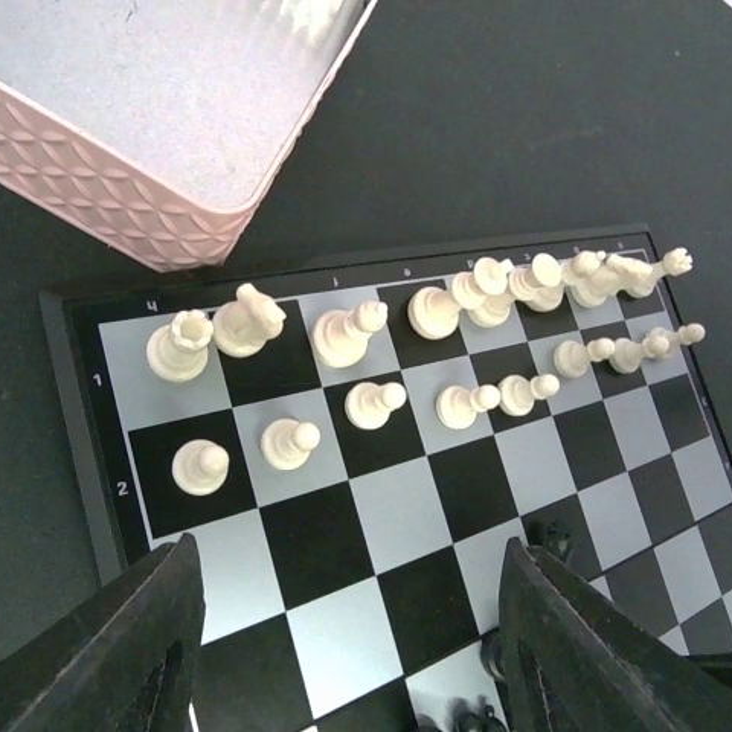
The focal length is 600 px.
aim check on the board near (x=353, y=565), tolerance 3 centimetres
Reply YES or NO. NO
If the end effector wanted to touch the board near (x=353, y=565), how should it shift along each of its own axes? 0.1 centimetres to the left, then 6.6 centimetres down, then 7.2 centimetres forward
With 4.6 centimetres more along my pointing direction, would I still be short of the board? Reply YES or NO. YES
